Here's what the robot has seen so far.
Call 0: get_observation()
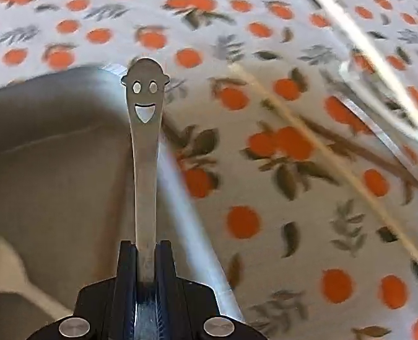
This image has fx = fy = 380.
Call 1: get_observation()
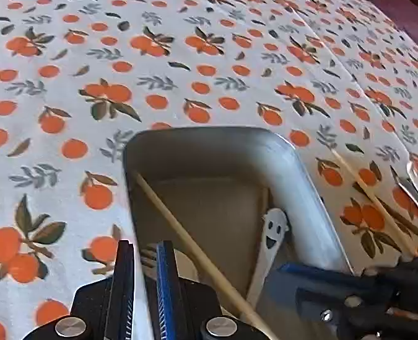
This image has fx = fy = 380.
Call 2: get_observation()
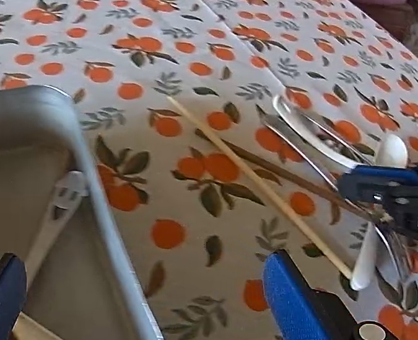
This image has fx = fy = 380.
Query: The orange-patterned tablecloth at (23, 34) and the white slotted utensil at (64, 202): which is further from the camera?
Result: the orange-patterned tablecloth
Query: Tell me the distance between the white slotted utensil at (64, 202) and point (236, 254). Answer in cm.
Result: roughly 11.0 cm
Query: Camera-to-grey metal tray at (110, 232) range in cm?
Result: roughly 17.8 cm
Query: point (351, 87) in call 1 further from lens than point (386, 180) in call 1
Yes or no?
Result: yes
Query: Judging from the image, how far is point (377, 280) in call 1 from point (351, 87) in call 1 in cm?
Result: roughly 34.3 cm
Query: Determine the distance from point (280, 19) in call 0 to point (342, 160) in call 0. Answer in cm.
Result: roughly 15.4 cm
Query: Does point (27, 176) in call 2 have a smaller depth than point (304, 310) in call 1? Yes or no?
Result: no
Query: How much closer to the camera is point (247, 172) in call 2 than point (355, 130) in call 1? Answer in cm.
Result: 12.6 cm
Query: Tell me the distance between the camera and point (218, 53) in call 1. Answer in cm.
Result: roughly 43.2 cm
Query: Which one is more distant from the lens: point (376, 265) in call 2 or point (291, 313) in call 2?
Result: point (376, 265) in call 2
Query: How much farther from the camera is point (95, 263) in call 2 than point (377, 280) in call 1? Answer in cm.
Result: 3.7 cm
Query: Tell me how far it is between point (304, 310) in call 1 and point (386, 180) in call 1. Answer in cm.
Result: roughly 24.1 cm
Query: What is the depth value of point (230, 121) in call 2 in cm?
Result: roughly 31.2 cm
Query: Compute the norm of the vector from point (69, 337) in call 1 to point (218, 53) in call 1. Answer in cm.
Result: roughly 40.0 cm
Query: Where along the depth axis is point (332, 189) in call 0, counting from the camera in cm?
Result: roughly 23.9 cm
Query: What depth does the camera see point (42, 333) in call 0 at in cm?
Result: roughly 7.3 cm
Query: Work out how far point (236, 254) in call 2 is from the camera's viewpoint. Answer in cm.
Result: roughly 23.4 cm
